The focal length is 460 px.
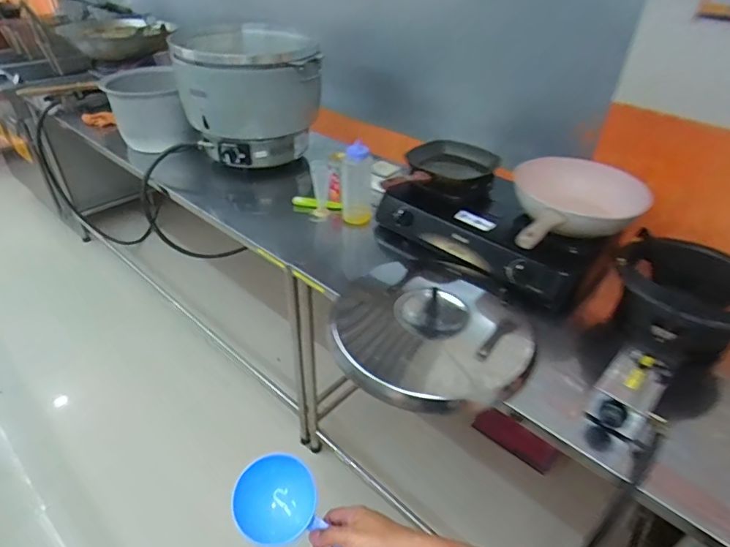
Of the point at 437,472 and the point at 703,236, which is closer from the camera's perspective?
the point at 703,236

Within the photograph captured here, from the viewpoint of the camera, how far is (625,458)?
2.726 feet

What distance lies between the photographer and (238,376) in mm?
1869

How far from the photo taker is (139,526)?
5.089 feet

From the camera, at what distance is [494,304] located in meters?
1.163

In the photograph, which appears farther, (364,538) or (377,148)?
(377,148)

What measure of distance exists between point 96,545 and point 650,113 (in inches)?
91.72

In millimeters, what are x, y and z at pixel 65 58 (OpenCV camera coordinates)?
(-1401, -1007, 2144)

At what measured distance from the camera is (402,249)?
1.308 m

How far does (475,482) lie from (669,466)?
1018mm

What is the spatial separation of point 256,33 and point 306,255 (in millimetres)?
792

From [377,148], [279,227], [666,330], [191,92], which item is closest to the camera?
[666,330]

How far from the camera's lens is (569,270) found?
1090mm

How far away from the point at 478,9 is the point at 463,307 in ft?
2.436

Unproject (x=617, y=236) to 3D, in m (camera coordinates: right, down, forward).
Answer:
(0.621, -0.091, 1.126)

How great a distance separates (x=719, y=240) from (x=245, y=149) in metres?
1.481

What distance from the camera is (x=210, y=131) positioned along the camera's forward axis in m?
1.465

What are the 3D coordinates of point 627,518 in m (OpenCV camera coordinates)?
(0.765, 0.714, 1.333)

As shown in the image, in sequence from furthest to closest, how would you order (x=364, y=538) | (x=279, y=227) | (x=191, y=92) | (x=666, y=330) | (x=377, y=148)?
(x=377, y=148) > (x=279, y=227) > (x=191, y=92) > (x=666, y=330) > (x=364, y=538)

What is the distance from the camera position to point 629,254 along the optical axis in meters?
1.175

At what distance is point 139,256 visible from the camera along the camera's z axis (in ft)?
8.355

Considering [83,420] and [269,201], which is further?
[83,420]

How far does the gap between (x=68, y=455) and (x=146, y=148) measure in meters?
1.194
